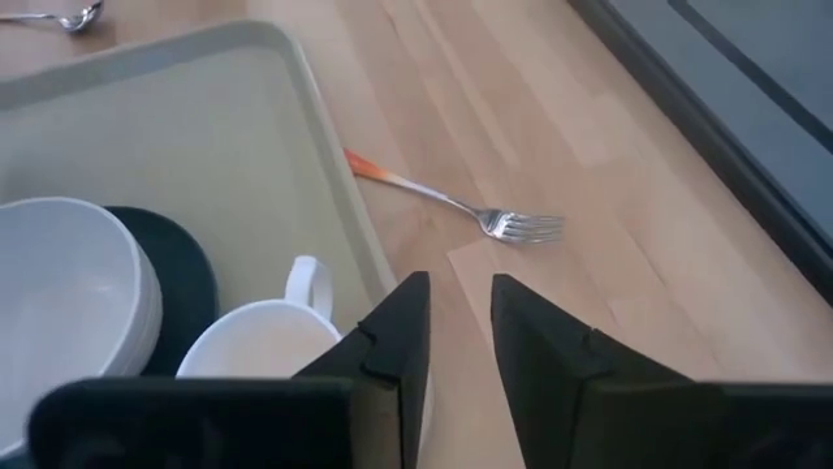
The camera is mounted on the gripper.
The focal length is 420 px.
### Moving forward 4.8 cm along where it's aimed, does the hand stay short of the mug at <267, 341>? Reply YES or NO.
YES.

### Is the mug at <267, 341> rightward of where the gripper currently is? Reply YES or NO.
NO.

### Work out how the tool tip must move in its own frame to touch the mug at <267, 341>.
8.9 cm to the left / 7.4 cm down / 9.0 cm forward.

